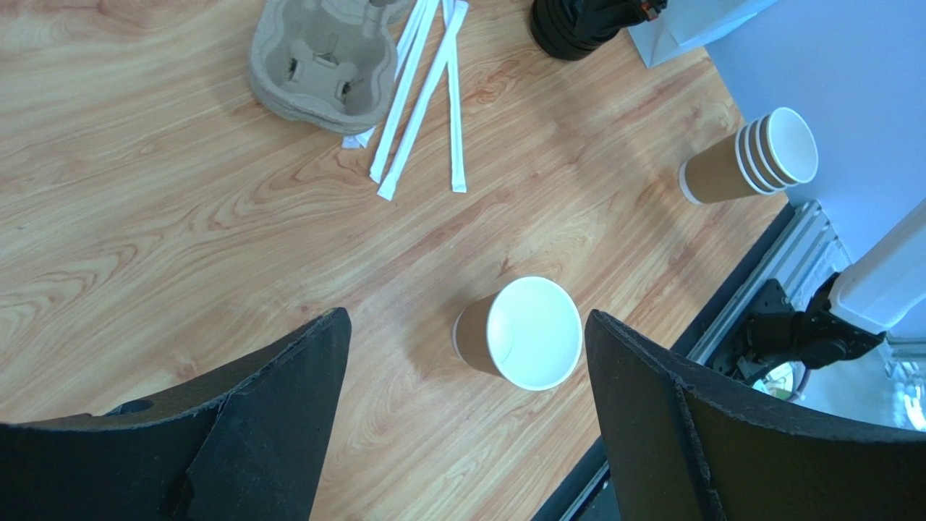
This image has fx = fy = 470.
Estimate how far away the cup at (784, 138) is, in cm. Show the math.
Real span ≈ 8.7 cm
Edges: (769, 115), (811, 179)
Span in the image = sqrt((811 - 769)^2 + (179 - 115)^2) = 77 px
Distance from the camera = focal length * real span / span in the image = 470 * 8.7 / 77 = 53.1 cm
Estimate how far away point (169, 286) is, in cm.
33.9
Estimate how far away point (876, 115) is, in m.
0.657
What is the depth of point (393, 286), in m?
0.416
